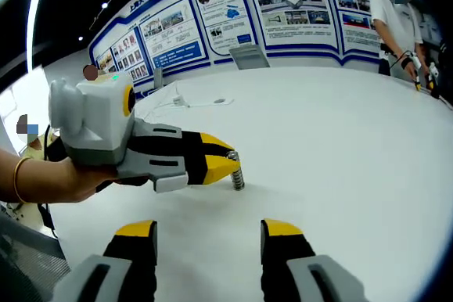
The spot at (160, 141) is 99mm above the tabletop.
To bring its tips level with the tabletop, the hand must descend 57mm.
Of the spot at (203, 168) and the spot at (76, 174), the spot at (203, 168) is lower.
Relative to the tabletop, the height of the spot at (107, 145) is 137mm.
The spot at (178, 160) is 89mm above the tabletop.
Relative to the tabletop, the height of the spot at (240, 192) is 0mm.
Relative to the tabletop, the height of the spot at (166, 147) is 91mm.
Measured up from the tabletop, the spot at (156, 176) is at 94mm.
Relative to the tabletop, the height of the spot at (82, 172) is 121mm.
